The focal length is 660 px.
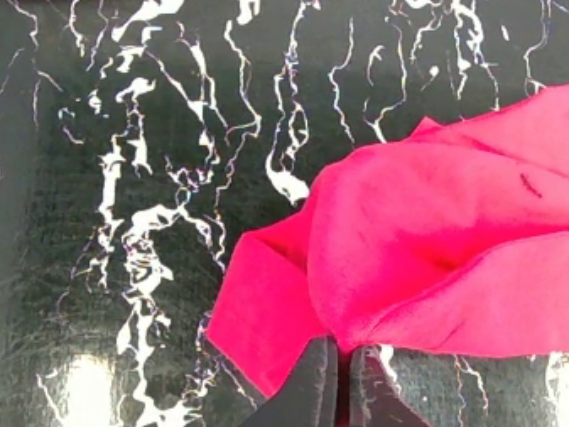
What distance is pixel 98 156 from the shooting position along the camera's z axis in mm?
384

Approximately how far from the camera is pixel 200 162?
0.389m

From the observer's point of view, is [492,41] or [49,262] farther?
[492,41]

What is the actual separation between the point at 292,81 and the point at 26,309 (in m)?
0.199

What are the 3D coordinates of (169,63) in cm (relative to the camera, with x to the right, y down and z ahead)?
(-6.6, -8.7, 40.2)

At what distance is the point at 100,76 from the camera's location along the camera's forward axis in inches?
15.58

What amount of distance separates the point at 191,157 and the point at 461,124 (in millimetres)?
161

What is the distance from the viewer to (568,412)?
14.77 inches

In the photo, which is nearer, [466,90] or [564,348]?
[564,348]

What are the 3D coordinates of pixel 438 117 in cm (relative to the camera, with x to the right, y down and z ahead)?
(9.7, -6.0, 41.3)

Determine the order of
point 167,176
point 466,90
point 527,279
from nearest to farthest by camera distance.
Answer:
point 527,279 → point 167,176 → point 466,90

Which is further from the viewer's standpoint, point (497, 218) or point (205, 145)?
point (205, 145)

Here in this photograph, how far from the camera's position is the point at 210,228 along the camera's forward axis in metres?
0.381

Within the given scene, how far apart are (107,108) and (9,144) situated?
0.182ft

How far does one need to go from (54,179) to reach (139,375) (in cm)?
11.7

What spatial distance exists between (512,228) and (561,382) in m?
0.104

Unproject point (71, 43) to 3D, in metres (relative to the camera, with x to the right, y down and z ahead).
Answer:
(-0.120, -0.096, 0.399)

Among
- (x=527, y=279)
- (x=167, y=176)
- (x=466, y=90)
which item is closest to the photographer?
(x=527, y=279)

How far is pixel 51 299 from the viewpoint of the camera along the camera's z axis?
0.362m

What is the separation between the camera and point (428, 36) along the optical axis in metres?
0.427

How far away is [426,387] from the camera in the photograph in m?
0.370

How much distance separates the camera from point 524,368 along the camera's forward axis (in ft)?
1.245

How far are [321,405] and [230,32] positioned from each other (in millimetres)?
340
